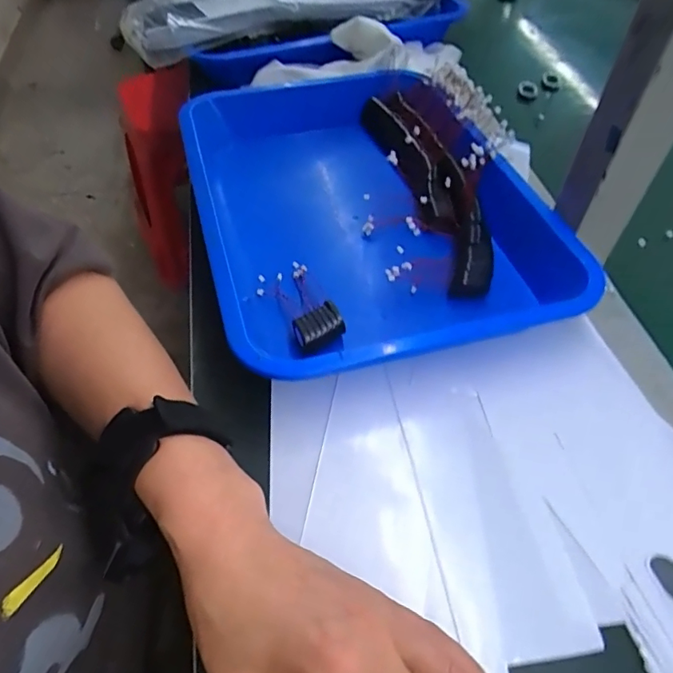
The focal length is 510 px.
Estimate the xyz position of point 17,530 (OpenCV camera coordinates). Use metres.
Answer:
(-0.149, 0.091, 0.229)

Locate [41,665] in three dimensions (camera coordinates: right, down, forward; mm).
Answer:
(-148, 165, 243)

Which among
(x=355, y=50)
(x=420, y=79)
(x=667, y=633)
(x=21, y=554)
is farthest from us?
(x=355, y=50)

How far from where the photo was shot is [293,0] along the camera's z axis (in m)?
0.61

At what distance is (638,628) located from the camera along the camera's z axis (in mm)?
263

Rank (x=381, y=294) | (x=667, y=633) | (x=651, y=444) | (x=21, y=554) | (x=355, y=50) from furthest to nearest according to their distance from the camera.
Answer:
1. (x=355, y=50)
2. (x=381, y=294)
3. (x=651, y=444)
4. (x=667, y=633)
5. (x=21, y=554)

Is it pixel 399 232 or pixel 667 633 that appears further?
pixel 399 232

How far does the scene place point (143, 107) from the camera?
1.51 meters

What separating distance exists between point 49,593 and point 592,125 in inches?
18.20

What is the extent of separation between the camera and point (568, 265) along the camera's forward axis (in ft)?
1.40

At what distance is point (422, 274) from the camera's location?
403 mm

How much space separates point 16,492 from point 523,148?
549 millimetres

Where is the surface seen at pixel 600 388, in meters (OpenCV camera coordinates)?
(0.179, 0.036, 0.350)

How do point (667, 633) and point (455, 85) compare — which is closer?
point (667, 633)

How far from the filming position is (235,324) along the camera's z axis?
33.8cm

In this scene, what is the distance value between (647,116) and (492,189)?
0.14 m

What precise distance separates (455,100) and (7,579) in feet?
1.59

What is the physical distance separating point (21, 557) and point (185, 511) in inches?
3.28

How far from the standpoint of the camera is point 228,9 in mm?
586

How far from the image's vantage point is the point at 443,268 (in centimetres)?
40.4

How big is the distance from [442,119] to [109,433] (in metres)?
0.40

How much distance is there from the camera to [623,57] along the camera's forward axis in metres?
0.34

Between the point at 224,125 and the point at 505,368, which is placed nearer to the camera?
the point at 505,368
